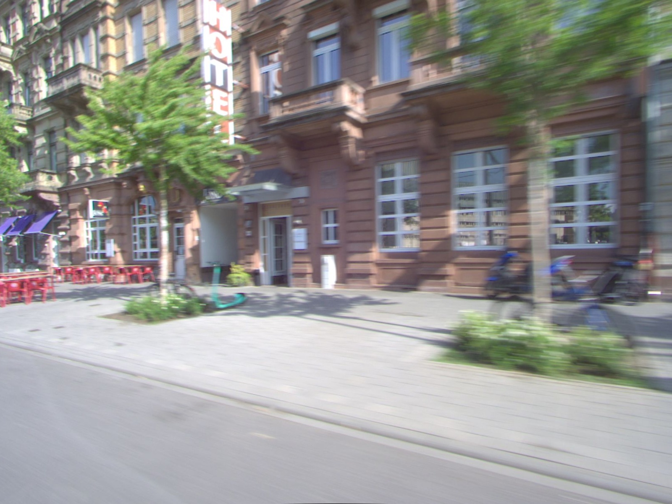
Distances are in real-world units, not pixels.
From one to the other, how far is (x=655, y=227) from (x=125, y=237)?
19550 millimetres

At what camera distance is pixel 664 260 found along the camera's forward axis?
8781mm

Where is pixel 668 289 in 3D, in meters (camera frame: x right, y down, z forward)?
(7.02, 0.76, 8.73)

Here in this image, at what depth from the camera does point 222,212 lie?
706 inches

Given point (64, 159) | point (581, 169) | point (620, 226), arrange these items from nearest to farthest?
point (620, 226)
point (581, 169)
point (64, 159)

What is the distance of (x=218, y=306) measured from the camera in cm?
975

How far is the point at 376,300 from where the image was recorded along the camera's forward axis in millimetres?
10359

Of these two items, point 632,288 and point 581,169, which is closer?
point 632,288

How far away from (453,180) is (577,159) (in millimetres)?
2920

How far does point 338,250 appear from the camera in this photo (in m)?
13.1

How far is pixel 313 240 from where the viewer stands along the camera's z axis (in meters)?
13.6

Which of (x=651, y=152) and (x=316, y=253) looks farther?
(x=316, y=253)

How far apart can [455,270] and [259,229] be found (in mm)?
7327

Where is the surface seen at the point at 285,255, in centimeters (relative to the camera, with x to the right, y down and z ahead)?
(-193, 11, 1580)

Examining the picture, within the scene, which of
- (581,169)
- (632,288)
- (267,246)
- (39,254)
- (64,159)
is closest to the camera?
(632,288)

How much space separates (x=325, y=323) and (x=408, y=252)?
194 inches

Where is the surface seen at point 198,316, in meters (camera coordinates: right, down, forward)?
(-3.10, 1.40, 9.27)

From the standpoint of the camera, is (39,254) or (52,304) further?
(39,254)

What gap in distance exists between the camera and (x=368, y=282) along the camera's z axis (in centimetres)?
1240

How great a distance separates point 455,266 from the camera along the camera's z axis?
36.8 feet

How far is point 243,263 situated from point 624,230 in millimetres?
11537

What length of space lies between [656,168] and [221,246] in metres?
14.9

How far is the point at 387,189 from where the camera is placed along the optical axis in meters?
12.9
